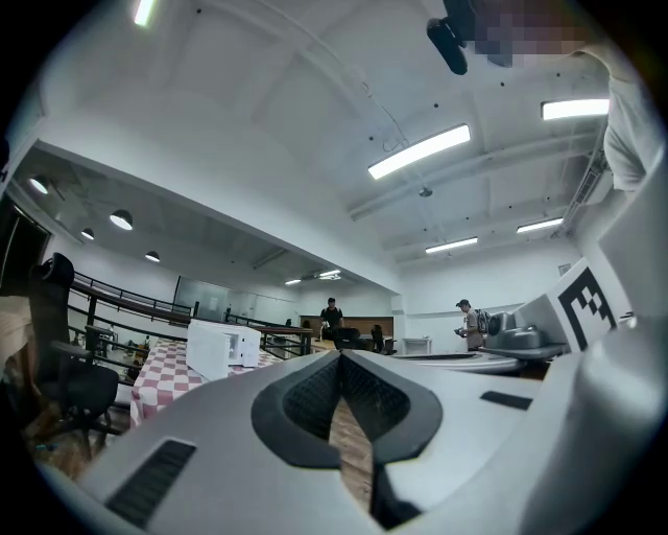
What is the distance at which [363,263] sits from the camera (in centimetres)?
354.0

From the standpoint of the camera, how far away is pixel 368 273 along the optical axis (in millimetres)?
3631

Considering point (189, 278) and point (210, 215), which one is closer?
point (210, 215)

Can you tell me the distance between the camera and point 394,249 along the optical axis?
4.443 meters

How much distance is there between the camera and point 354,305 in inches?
224.01

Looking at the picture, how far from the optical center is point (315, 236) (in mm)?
2566

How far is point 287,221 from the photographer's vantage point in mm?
2196

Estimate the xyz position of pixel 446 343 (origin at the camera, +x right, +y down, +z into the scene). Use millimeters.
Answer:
(3104, 2014, 3725)

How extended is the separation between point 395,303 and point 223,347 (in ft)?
16.310

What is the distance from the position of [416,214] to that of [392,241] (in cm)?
120.3

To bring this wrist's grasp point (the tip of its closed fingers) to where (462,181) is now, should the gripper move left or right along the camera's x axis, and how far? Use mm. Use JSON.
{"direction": "right", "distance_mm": 2316}

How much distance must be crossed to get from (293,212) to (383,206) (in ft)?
5.798

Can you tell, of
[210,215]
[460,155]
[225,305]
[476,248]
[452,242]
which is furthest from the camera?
[225,305]

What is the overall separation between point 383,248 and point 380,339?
249.6 cm

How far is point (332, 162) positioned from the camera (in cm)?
242.5

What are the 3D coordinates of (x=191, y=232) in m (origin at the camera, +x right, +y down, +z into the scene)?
(-4.696, -1.288, 3.991)

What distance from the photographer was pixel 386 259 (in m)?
4.507

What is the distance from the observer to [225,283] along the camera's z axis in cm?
502.9

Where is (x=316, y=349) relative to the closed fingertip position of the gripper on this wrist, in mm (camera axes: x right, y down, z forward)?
(-291, 1071, 2039)

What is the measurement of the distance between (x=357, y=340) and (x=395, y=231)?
3.143m

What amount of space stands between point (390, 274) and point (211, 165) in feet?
15.239

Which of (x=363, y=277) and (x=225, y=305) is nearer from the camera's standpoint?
(x=363, y=277)

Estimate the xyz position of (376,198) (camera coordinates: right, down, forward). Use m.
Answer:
(0.784, -1.458, 2.889)

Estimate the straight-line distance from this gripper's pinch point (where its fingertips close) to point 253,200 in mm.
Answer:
2266

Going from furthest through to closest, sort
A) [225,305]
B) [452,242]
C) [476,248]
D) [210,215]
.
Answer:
[225,305]
[476,248]
[452,242]
[210,215]

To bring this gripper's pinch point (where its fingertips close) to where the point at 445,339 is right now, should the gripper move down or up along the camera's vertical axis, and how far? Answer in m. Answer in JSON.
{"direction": "down", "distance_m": 1.850}

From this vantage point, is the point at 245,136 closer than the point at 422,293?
Yes
